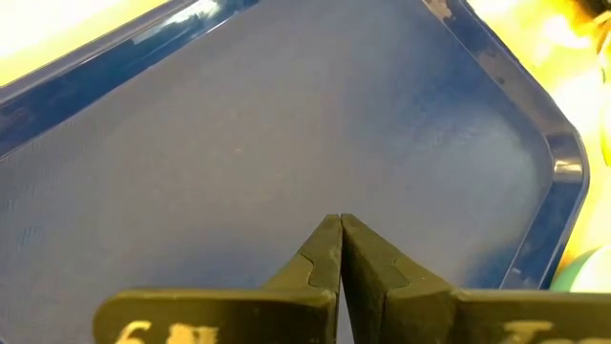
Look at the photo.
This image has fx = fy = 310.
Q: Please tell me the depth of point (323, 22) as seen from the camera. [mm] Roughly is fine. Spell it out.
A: two hundred sixty-six millimetres
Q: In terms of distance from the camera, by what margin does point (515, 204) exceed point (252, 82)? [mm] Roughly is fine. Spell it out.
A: fifty-four millimetres
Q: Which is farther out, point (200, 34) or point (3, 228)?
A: point (200, 34)
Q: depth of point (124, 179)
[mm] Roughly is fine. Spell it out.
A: one hundred eighty-four millimetres
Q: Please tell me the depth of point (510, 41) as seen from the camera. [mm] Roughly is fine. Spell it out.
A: three hundred seventy-four millimetres
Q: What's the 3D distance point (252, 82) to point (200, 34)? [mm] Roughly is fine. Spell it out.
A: fifty-one millimetres
